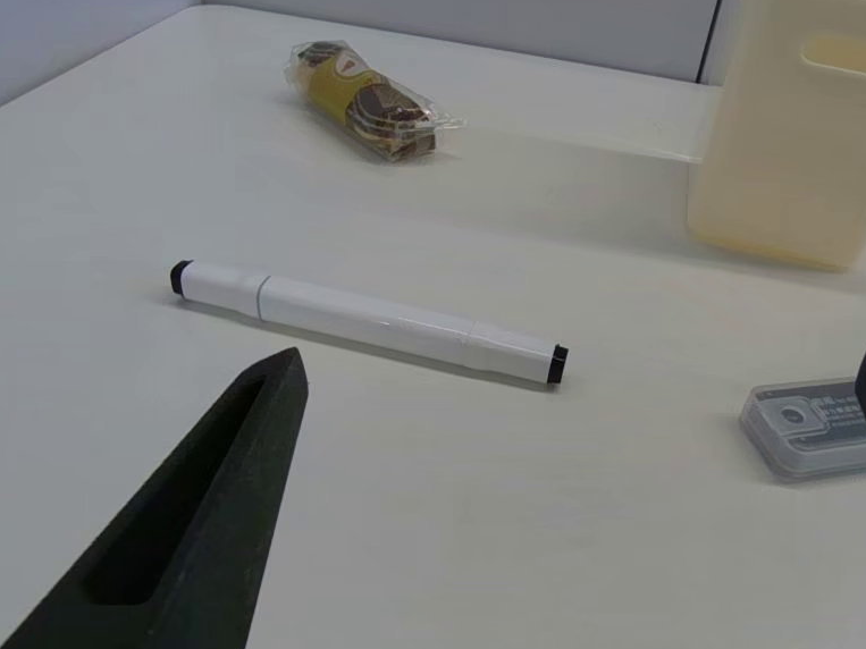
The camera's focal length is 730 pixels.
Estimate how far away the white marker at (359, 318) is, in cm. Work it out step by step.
True size: about 15.3 cm
Endpoints: (170, 275), (563, 365)
Size in the image = sqrt((563 - 170)^2 + (365 - 275)^2) = 403 px
Depth = focal length * true size / size in the image = 730 * 15.3 / 403 = 27.7 cm
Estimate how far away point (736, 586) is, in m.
0.22
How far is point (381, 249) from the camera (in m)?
0.33
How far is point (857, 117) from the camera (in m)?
0.32
